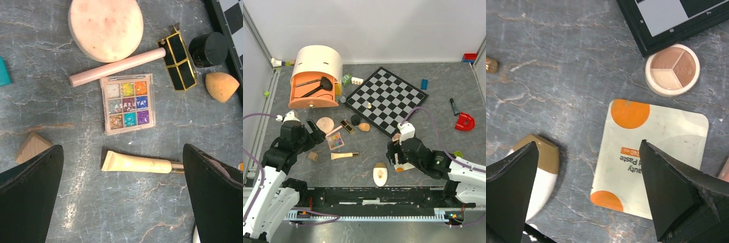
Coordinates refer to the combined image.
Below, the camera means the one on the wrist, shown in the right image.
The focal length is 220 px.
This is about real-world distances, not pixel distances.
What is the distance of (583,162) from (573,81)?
3.46 inches

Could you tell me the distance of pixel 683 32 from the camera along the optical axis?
0.207m

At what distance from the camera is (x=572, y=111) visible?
0.237m

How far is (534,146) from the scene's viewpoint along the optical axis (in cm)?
13.6

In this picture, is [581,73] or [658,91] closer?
[658,91]

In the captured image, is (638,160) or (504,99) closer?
(638,160)

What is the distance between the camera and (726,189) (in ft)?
0.240

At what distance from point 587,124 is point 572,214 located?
9.8 centimetres

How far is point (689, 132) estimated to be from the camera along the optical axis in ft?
0.725

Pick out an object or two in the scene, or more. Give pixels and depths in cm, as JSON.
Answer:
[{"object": "sachet", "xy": [645, 131], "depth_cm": 22.6}]

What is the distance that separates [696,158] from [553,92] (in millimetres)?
163

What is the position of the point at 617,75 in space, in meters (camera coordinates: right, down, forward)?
(0.010, -0.049, 0.233)

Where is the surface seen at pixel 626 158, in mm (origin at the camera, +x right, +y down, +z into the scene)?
(19, 37, 226)

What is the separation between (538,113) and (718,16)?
0.200m

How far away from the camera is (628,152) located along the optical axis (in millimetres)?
226

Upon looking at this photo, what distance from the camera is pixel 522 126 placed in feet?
0.795

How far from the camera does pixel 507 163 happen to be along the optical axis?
0.323ft
